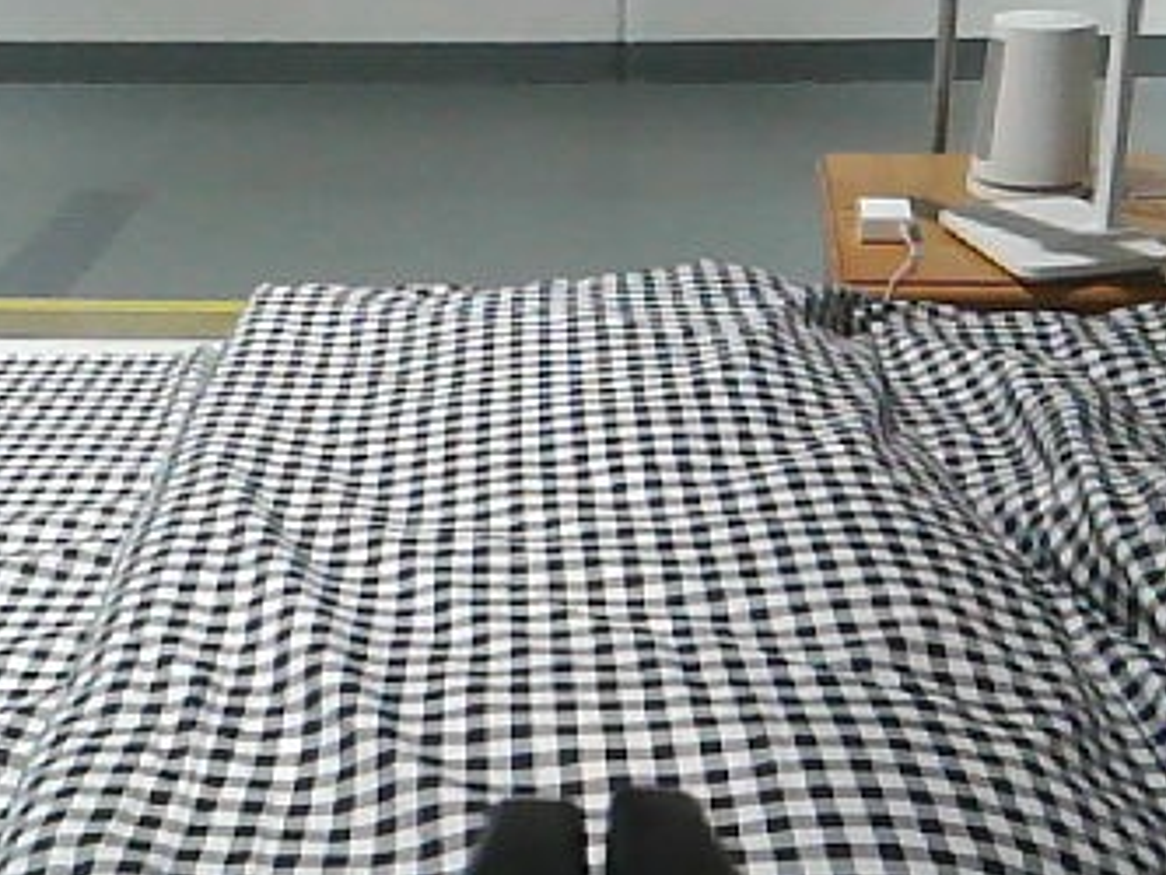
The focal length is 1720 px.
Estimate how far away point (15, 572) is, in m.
1.131
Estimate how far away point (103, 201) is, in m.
3.758
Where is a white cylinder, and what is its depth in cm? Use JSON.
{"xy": [1034, 106], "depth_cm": 183.7}
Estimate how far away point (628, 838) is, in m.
0.106
